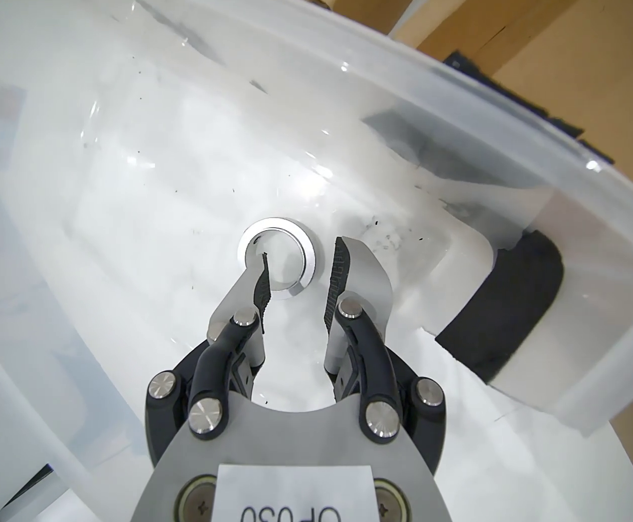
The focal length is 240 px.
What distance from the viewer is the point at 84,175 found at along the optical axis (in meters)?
0.189

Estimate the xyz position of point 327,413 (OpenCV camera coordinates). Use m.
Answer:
(0.003, 0.039, 0.062)

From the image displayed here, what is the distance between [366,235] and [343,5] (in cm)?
10.0

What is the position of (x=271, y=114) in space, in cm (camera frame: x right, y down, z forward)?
(-2.8, -8.7, 14.2)

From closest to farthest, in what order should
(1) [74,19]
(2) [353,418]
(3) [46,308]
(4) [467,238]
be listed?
1. (2) [353,418]
2. (4) [467,238]
3. (1) [74,19]
4. (3) [46,308]

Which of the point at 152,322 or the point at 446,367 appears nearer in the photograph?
the point at 446,367

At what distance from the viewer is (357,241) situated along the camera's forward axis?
4.18 inches

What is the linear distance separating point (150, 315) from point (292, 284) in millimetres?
131

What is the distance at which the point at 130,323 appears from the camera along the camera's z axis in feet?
0.673

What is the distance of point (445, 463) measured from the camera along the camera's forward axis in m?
0.155

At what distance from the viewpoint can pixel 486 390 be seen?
141 millimetres

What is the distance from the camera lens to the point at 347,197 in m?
0.142

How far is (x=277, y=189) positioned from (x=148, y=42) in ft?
0.468

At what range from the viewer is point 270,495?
0.158 ft

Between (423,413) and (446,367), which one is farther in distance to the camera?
(446,367)

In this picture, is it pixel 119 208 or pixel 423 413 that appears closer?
pixel 423 413

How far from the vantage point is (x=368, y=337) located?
0.076m

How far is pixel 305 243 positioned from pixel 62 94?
0.249 metres

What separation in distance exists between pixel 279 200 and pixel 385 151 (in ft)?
0.223

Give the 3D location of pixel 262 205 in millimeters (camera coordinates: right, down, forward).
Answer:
(-36, -35, 155)

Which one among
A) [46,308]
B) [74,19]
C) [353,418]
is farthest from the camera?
[46,308]

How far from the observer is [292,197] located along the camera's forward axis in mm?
149

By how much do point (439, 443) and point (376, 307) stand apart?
0.134 ft
